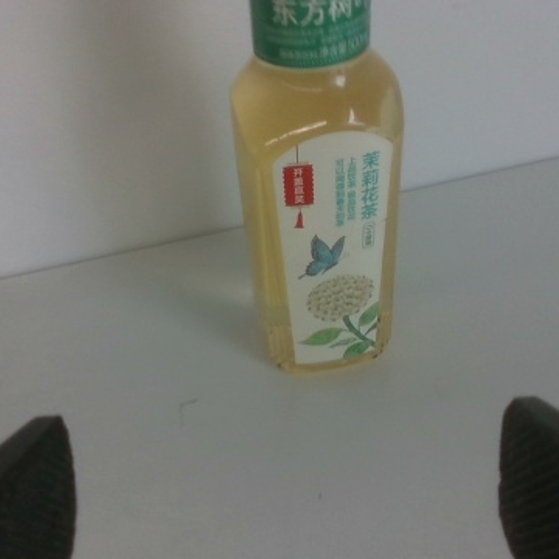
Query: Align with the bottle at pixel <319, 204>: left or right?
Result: right
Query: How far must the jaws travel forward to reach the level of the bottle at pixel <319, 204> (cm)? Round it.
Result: 15 cm
